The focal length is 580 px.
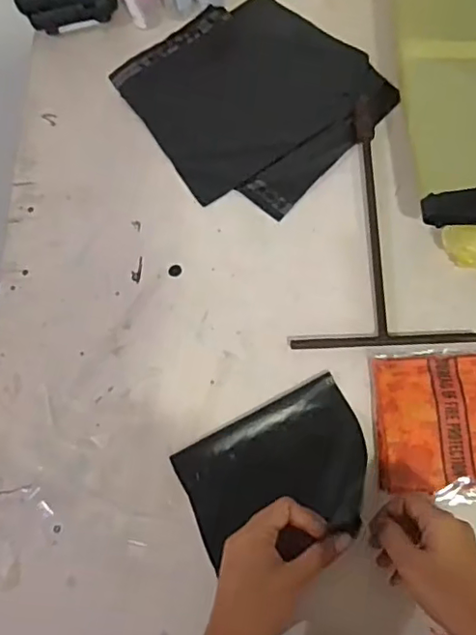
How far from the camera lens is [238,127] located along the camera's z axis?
0.700 m

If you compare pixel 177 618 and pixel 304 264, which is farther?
pixel 304 264

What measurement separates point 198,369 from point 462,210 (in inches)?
12.01

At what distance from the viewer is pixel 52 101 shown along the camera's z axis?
2.439 ft

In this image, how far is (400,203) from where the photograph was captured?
2.018ft

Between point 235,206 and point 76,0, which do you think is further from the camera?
point 76,0

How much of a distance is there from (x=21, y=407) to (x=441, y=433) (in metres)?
0.404

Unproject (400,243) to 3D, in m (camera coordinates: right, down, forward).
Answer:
(0.173, -0.079, 0.596)

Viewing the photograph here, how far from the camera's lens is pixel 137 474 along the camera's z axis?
546 millimetres

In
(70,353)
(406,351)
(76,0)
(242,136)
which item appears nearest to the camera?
(406,351)

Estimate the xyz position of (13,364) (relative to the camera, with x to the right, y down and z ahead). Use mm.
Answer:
(-225, 49, 617)

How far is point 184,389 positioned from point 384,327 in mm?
206

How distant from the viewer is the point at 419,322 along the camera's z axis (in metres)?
0.558

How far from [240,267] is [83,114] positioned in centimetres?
29.3

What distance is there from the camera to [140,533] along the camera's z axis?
0.526 meters

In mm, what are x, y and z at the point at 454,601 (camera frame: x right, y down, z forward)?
(148, 194, 375)

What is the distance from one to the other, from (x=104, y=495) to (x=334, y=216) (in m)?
0.362

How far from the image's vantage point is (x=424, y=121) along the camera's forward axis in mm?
588

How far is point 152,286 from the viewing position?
62.6cm

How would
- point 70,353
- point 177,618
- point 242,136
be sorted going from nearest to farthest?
point 177,618 < point 70,353 < point 242,136

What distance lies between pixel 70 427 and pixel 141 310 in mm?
134

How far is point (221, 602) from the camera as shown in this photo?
1.352 ft
